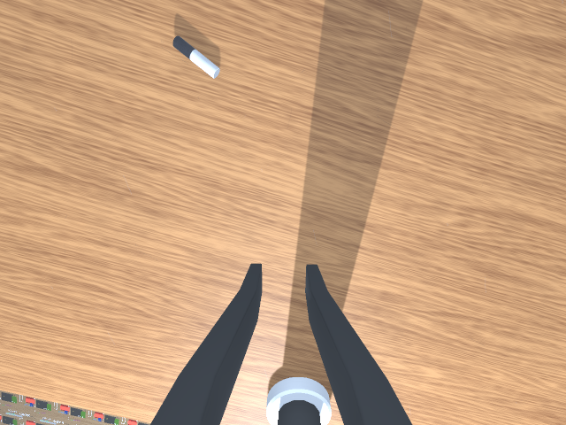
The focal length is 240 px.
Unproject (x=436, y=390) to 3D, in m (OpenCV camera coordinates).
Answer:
(0.215, 0.250, 0.343)

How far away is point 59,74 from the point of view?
9.36 inches

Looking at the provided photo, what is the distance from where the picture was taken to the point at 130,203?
10.76 inches

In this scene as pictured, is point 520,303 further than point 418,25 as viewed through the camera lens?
Yes

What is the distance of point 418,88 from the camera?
235 mm

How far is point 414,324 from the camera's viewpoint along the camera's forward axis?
312 mm

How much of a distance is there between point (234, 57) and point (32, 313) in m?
0.404

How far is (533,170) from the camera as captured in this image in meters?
0.255

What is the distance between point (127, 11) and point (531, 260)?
495 mm

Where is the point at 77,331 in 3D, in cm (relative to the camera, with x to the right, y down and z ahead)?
(-27.3, 15.8, 32.5)

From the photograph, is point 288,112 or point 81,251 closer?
point 288,112

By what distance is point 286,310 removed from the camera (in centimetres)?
31.0

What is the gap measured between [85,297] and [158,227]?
144 mm

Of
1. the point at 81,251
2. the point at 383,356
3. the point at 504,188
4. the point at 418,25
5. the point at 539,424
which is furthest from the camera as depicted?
the point at 539,424

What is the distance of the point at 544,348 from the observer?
0.319 meters

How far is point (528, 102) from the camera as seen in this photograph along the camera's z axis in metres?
0.237

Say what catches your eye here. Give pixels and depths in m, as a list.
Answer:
- battery (195, 57): 0.222 m

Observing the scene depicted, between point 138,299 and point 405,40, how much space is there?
407 millimetres
